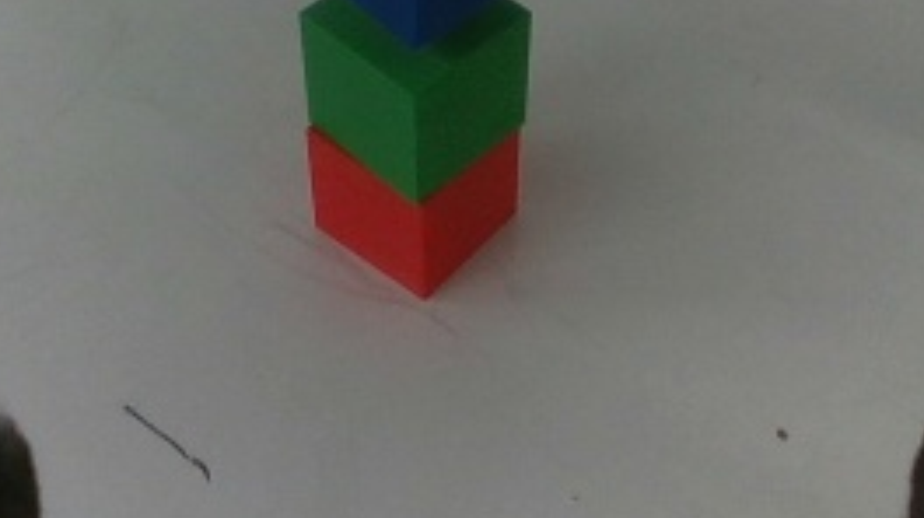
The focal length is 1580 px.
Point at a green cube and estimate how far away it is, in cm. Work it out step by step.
Pixel: (418, 106)
Endpoints: (308, 96), (528, 101)
Apparent size = √((528 - 308)² + (101 - 96)²) = 220 px
True size ≈ 6.8 cm
Depth = focal length · true size / apparent size = 1580 · 6.8 / 220 = 48.8 cm
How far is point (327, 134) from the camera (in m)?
0.498
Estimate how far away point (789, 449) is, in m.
0.480
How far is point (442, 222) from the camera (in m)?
0.499
